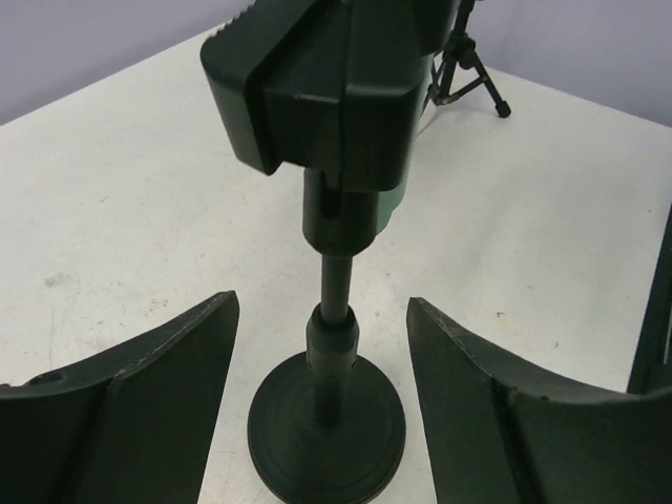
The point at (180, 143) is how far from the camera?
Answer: 19.1 inches, roughly.
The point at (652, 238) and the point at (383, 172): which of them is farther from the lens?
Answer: The point at (652, 238), by depth.
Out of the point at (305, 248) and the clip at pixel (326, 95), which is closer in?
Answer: The clip at pixel (326, 95), by the look of it.
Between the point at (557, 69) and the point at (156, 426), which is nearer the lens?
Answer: I'd say the point at (156, 426).
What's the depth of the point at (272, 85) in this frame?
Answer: Maybe 2.8 inches.
